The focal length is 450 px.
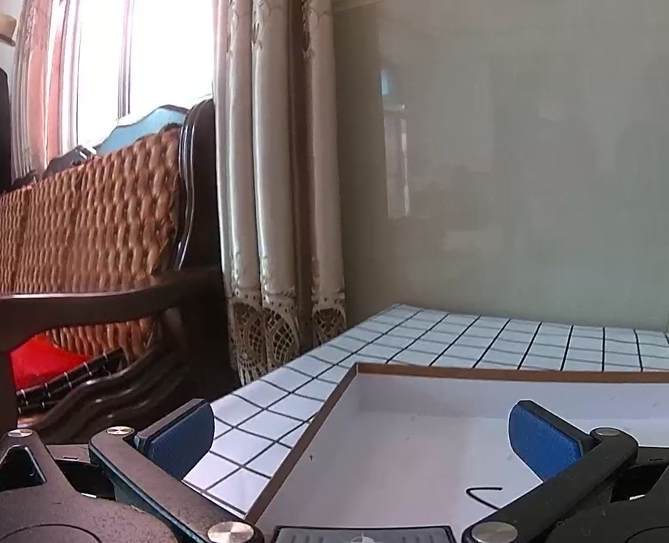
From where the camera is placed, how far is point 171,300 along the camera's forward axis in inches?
27.81

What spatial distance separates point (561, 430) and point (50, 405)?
2.535 ft

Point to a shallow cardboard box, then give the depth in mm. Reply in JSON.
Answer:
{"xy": [543, 377], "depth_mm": 326}

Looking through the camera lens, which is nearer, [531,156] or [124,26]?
[531,156]

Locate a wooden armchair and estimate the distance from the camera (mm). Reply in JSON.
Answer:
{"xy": [81, 254], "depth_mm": 994}

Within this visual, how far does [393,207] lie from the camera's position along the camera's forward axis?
2.407 ft

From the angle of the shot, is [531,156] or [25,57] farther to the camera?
[25,57]

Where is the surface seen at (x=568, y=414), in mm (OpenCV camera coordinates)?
(190, 116, 319)

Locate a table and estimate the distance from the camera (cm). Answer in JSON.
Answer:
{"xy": [423, 344], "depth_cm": 54.5}

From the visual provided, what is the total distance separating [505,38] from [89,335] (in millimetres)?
1005

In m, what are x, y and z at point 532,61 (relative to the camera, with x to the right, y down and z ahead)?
(0.288, -0.317, 0.569)

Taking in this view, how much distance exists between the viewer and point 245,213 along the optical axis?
70.3 cm

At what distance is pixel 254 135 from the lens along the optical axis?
0.675 m

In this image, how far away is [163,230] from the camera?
79.7 centimetres

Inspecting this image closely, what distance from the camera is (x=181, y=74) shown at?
1.127 meters

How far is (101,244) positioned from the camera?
930 millimetres

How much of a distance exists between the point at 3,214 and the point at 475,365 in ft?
6.285

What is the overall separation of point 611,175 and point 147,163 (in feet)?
2.759

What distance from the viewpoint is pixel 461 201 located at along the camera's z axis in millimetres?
668
